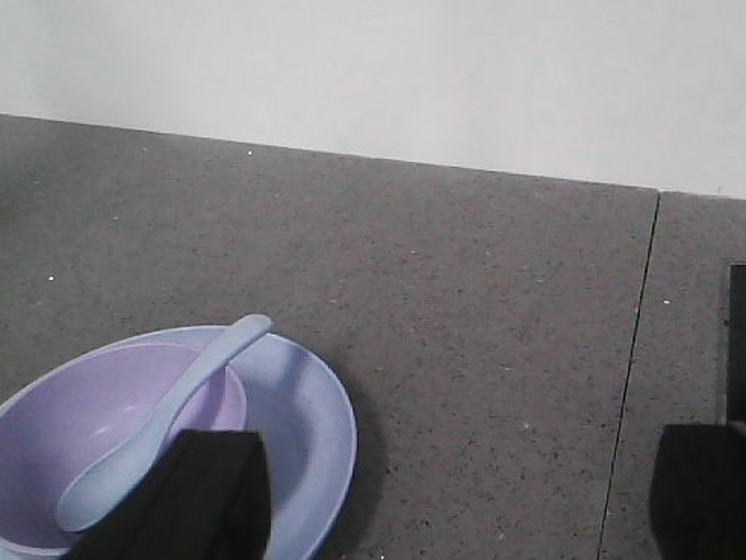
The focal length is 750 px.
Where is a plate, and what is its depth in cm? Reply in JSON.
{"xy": [300, 410], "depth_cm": 45.6}
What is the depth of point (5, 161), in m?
0.75
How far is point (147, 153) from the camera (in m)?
0.76
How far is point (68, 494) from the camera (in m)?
0.42
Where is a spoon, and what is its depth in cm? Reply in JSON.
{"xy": [105, 482], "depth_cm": 42.8}
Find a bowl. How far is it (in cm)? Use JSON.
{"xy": [85, 406], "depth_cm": 43.6}
